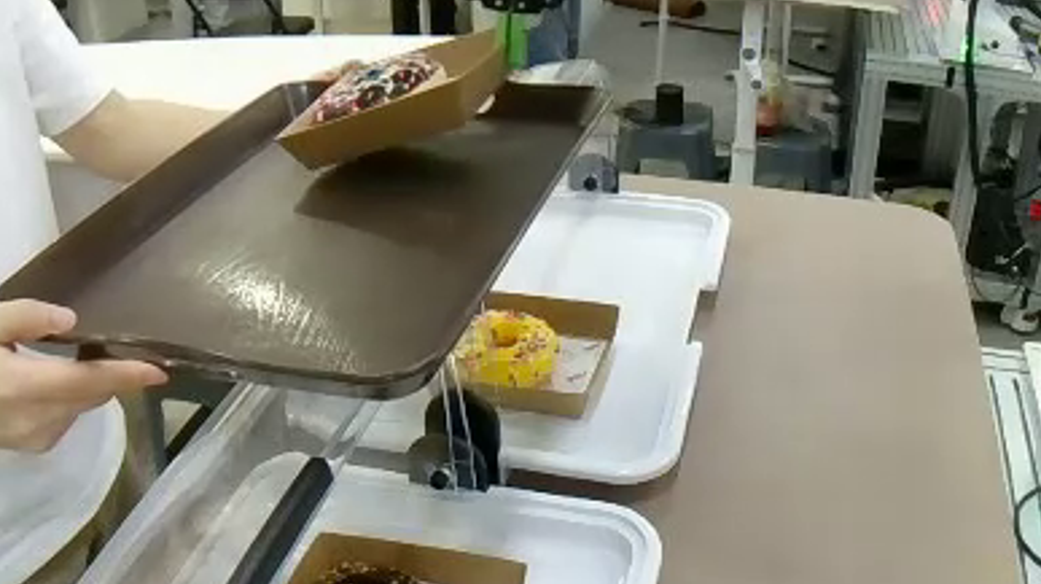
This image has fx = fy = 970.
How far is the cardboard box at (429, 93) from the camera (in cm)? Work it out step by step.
Physical size ≈ 15.4 cm
Opposite edges: (299, 159), (503, 56)
Apparent size = √((503 - 299)² + (159 - 56)²) = 229 px
Depth = focal length · physical size / apparent size = 970 · 15.4 / 229 = 65.2 cm
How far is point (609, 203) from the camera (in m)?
1.035
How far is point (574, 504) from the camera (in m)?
0.651
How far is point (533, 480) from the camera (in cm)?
70.4
